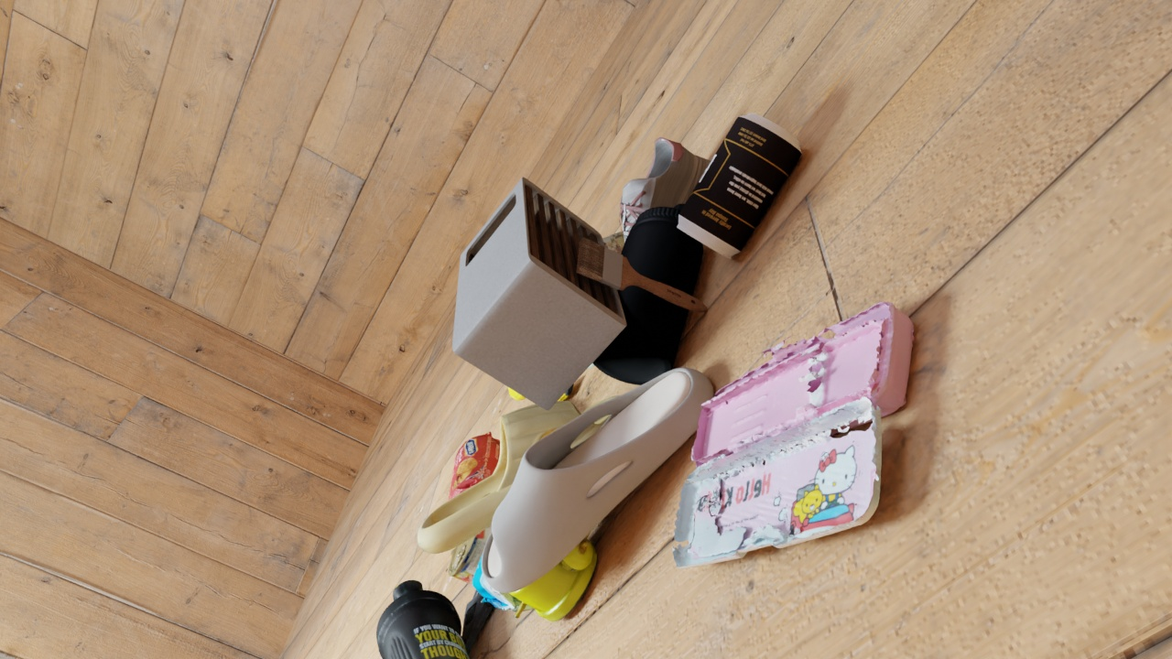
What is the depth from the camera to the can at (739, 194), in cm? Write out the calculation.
Opposite edges: (777, 125), (703, 245)
Physical span across the view ≈ 13.7 cm
Apparent span = √((777 - 703)² + (245 - 125)²) = 141 px
Focal length ≈ 840 px
Depth = focal length · physical span / apparent span = 840 · 13.7 / 141 = 81.6 cm
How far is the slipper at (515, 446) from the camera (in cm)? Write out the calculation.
Opposite edges: (560, 401), (438, 553)
Physical span across the view ≈ 20.0 cm
Apparent span = √((560 - 438)² + (553 - 401)²) = 195 px
Depth = focal length · physical span / apparent span = 840 · 20.0 / 195 = 86.2 cm
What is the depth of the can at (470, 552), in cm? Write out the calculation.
Opposite edges: (487, 528), (468, 582)
Physical span across the view ≈ 7.4 cm
Apparent span = √((487 - 468)² + (582 - 528)²) = 57 px
Depth = focal length · physical span / apparent span = 840 · 7.4 / 57 = 109.1 cm
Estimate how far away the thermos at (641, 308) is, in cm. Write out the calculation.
Opposite edges: (674, 207), (631, 383)
Physical span across the view ≈ 19.2 cm
Apparent span = √((674 - 631)² + (383 - 207)²) = 181 px
Depth = focal length · physical span / apparent span = 840 · 19.2 / 181 = 89.1 cm
